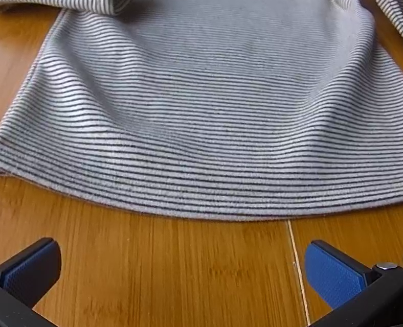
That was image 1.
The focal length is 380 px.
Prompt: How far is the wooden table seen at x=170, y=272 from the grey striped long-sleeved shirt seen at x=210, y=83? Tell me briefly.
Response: ~14.7cm

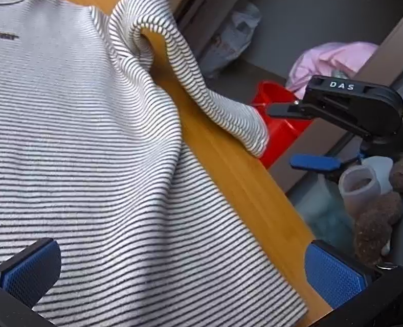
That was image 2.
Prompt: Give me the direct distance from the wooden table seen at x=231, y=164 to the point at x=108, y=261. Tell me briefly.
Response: About 19.6cm, straight-line.

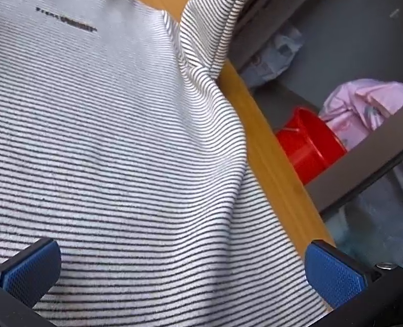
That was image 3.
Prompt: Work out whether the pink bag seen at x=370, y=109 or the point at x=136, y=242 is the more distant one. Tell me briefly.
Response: It would be the pink bag seen at x=370, y=109.

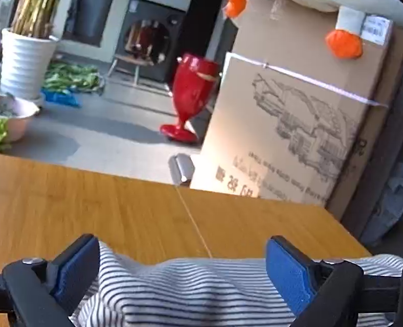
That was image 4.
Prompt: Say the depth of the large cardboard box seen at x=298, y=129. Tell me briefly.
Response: 97.9cm.

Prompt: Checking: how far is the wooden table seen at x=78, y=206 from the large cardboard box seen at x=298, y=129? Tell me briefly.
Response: Estimated: 70.6cm.

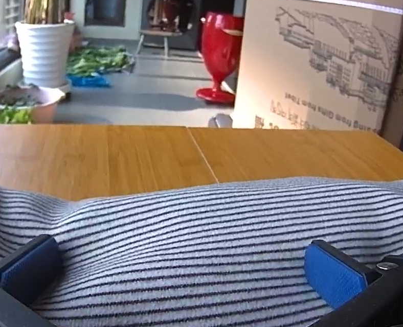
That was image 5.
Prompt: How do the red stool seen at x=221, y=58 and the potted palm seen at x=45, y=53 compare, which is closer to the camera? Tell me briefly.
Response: Should be the potted palm.

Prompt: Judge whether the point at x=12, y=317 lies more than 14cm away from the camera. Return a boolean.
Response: False

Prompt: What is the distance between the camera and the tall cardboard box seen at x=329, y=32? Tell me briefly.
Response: It's 81.5cm away.

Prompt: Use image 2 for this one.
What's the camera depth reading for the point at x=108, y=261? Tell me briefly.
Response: Approximately 19.7cm.

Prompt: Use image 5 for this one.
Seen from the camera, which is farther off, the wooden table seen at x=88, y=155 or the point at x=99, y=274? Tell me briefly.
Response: The wooden table seen at x=88, y=155 is farther.

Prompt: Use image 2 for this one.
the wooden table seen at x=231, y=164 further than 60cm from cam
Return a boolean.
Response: False

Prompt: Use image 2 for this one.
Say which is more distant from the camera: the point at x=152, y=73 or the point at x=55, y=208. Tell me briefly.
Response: It's the point at x=152, y=73.

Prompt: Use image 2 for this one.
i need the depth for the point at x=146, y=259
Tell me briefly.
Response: About 20.5cm.

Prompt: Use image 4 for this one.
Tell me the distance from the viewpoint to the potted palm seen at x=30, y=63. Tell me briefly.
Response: 187.3cm.

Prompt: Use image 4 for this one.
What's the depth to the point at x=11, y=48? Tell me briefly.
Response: The depth is 180.8cm.

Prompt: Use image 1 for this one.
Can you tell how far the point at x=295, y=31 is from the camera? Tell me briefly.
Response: Roughly 34.5cm from the viewpoint.

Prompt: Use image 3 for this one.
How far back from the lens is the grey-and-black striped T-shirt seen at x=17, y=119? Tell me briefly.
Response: 19.3cm.

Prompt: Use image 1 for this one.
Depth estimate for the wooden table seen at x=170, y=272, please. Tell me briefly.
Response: About 18.8cm from the camera.

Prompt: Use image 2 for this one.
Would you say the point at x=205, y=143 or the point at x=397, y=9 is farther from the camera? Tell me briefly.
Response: That's the point at x=397, y=9.

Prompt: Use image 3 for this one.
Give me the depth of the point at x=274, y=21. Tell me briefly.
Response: Its depth is about 149.9cm.

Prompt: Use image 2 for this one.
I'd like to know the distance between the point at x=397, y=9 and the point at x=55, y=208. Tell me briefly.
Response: About 303.3cm, straight-line.

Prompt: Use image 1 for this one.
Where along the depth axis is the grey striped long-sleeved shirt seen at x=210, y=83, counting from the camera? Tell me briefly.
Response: Its depth is about 27.7cm.

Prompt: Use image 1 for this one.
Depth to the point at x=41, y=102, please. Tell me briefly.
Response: Close to 24.0cm.

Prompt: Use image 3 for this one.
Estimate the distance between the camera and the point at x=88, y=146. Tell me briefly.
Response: Maybe 22.0cm.

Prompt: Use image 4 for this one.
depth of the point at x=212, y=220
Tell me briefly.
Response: Roughly 48.0cm from the viewpoint.

